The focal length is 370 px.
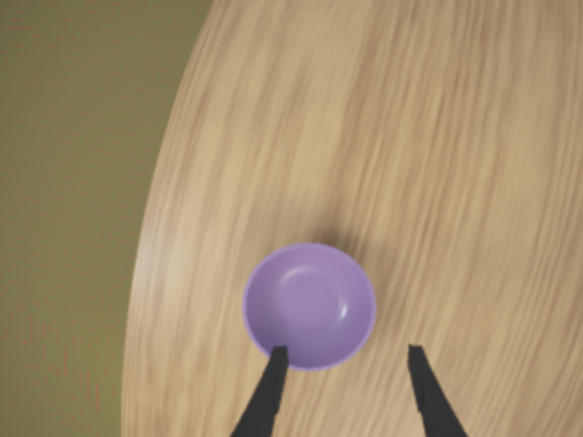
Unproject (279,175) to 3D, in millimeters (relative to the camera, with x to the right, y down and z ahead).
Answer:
(-10, -35, 304)

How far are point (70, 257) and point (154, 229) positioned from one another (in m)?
0.942

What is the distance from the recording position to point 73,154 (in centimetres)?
102.7

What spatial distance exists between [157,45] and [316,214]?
968 mm

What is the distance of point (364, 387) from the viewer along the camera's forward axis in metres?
0.306

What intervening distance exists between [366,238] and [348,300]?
5.4 centimetres

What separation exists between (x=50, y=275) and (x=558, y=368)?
132.0 centimetres

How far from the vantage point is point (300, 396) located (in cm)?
31.0

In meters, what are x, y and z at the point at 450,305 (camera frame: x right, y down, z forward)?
(0.138, 0.077, 0.298)

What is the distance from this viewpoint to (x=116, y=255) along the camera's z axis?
1.028 m

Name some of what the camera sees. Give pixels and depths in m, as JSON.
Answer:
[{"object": "bowl", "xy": [309, 305], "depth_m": 0.302}]

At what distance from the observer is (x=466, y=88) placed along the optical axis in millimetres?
289

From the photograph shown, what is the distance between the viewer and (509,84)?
28.6 cm

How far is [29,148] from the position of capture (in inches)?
40.96

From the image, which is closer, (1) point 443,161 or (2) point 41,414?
(1) point 443,161

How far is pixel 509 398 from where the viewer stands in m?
0.296

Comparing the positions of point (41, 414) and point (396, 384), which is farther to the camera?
point (41, 414)
